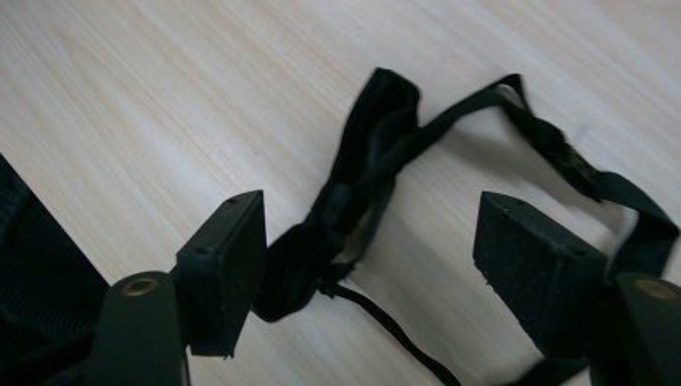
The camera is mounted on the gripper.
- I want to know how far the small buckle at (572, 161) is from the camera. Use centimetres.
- The camera is 12.4cm from the small buckle at (572, 161).
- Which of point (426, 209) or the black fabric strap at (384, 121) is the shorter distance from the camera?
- Going with the black fabric strap at (384, 121).
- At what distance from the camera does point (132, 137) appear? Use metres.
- 0.172m, roughly.
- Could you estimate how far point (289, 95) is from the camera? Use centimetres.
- Around 16.0cm.
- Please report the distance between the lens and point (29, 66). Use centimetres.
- Depth: 18.6cm.
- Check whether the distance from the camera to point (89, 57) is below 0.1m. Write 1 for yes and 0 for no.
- 0
